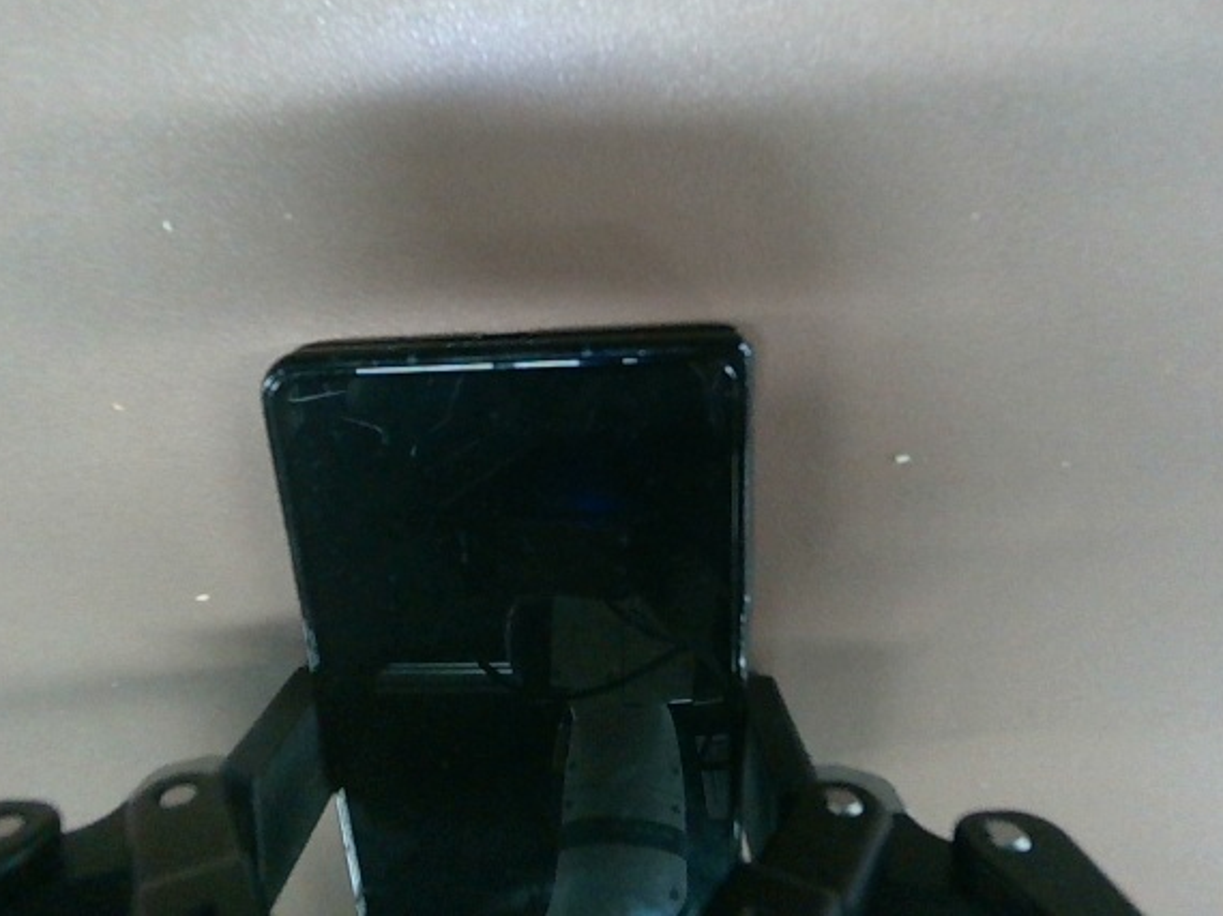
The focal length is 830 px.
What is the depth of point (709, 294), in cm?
12.8
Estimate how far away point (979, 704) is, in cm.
15.5
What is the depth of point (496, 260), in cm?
12.6
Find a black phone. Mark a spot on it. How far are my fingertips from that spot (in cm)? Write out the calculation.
Where the fingertips would meet: pixel (542, 706), depth: about 16.4 cm
Black phone: pixel (518, 509), depth: about 12.6 cm
Forward = object depth - fingertip depth = 12.6 - 16.4 = -3.8 cm
Right of the fingertips: about -0.1 cm
Down from the fingertips: about -4.4 cm
Distance = sqrt(forward^2 + right^2 + down^2) = sqrt((-3.8)^2 + (-0.1)^2 + (-4.4)^2) = 5.8 cm
